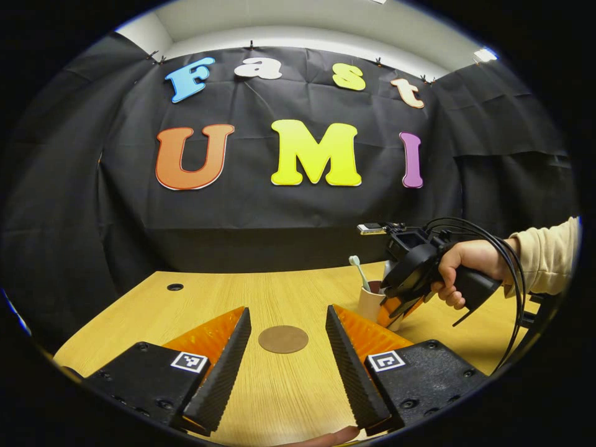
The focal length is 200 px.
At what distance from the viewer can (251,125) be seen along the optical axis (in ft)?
2.051

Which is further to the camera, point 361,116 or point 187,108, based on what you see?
point 361,116

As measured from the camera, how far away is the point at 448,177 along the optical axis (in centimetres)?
80.9

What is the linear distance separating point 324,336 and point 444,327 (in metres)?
0.255

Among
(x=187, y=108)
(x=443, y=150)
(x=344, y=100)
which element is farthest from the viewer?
(x=443, y=150)

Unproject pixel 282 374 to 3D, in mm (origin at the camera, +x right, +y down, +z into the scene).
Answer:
(-19, 241, 203)

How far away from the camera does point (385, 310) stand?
0.880 ft

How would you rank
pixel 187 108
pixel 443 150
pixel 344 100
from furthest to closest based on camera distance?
pixel 443 150 → pixel 344 100 → pixel 187 108

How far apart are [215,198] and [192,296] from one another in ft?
1.135

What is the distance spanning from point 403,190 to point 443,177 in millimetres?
323

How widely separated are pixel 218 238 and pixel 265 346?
42.7 centimetres

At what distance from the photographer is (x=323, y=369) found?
21.5cm

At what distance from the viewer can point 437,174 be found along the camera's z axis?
0.790 m

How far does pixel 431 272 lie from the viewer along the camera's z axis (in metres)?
0.207

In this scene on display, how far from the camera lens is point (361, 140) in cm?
72.1

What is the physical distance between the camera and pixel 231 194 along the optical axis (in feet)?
2.000

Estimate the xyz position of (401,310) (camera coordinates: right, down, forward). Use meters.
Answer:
(0.156, 0.144, 0.241)

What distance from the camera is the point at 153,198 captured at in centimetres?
53.4

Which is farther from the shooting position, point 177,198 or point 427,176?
point 427,176

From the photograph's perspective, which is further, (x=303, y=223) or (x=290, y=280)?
(x=303, y=223)

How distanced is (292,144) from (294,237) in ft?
1.209

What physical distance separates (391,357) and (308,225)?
1.991 feet

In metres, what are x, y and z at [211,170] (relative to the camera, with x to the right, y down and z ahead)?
(-0.283, -0.201, 0.591)
